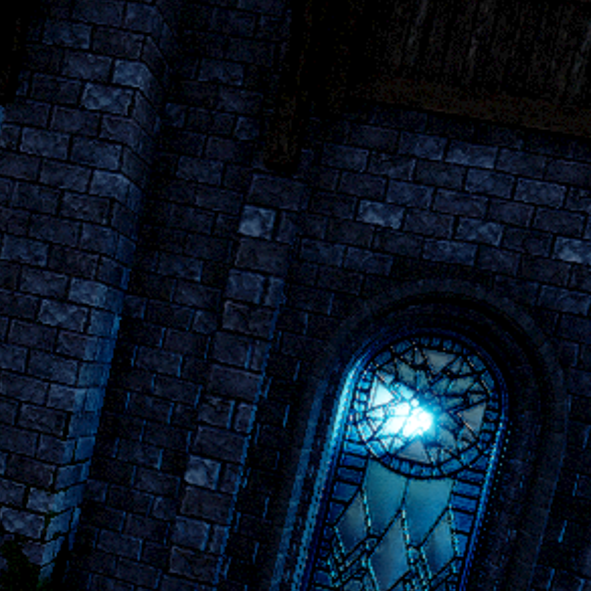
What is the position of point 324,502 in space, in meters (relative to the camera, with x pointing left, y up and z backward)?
(-0.24, -1.72, -5.13)

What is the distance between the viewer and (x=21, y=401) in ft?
15.2

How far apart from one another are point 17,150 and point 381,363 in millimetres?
3138

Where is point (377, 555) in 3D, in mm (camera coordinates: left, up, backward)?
(-671, -2127, -5013)

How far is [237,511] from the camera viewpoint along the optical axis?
482 cm

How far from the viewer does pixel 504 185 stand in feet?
16.1

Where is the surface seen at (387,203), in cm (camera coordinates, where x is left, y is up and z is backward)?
(-68, 64, -500)

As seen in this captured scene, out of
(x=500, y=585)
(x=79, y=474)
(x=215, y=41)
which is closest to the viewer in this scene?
(x=500, y=585)

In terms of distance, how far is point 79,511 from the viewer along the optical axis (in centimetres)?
497

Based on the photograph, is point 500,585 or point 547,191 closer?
point 500,585

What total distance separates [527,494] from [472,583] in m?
0.97

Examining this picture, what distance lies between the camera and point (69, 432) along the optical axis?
15.0 ft

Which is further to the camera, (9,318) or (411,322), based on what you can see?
(411,322)

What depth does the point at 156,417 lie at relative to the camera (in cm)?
500

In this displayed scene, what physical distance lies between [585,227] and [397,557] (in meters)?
2.87

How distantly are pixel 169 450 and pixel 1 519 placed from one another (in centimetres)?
131

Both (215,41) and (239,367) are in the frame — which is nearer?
(239,367)

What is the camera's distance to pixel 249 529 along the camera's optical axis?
479 centimetres

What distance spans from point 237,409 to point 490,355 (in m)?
2.04

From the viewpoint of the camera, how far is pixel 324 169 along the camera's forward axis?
509 cm

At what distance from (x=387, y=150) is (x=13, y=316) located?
3001 mm

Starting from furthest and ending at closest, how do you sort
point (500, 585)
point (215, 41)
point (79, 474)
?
point (215, 41) > point (79, 474) > point (500, 585)

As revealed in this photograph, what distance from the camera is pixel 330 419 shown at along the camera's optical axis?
478cm
